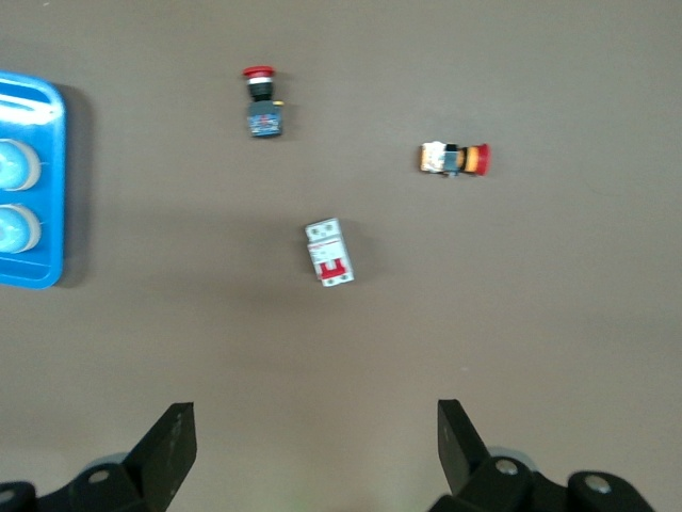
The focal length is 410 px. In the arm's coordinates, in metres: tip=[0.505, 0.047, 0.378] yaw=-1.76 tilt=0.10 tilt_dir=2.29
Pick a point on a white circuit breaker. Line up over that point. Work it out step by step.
White circuit breaker: pixel (327, 251)
Spot straight below the gripper: (350, 246)
Gap right in the image: about -0.023 m
Gap up in the image: about 0.006 m
Image right, in the arm's axes = (cos(yaw), sin(yaw)) = (cos(-1.76), sin(-1.76)) = (-0.188, -0.982)
Image up, in the arm's axes = (-sin(yaw), cos(yaw)) = (0.982, -0.188)
Move = gap right * image right + gap up * image up = -0.023 * (-0.188, -0.982) + 0.006 * (0.982, -0.188) = (0.010, 0.021) m
Goal = tip + move = (0.505, 0.047) + (0.010, 0.021) = (0.515, 0.068) m
Distance to move = sqrt(0.010^2 + 0.021^2) = 0.023 m
Lined up already (within 0.02 m)? 0.023 >= 0.02, so no
